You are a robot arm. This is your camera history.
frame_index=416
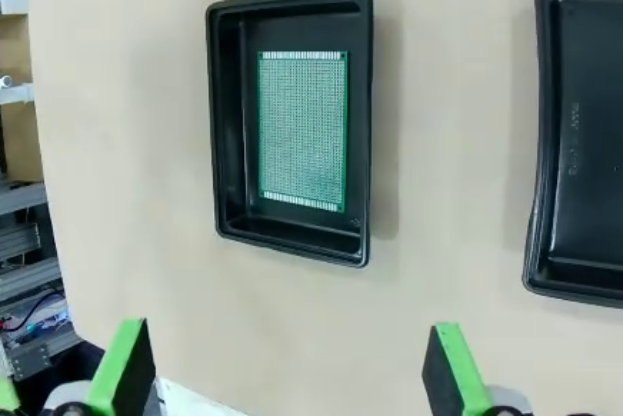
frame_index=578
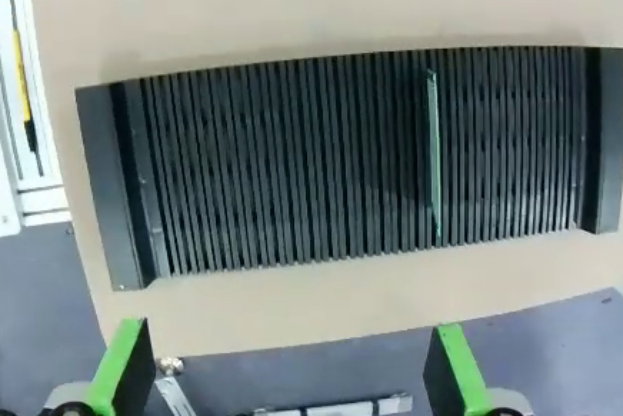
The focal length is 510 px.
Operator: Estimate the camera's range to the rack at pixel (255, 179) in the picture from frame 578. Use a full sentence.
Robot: The camera is separated from the rack at pixel (255, 179) in the picture from frame 578 by 0.43 meters.
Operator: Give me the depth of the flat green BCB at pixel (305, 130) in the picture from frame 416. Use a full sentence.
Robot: Relative to the camera, the flat green BCB at pixel (305, 130) in the picture from frame 416 sits at a depth of 0.39 meters.
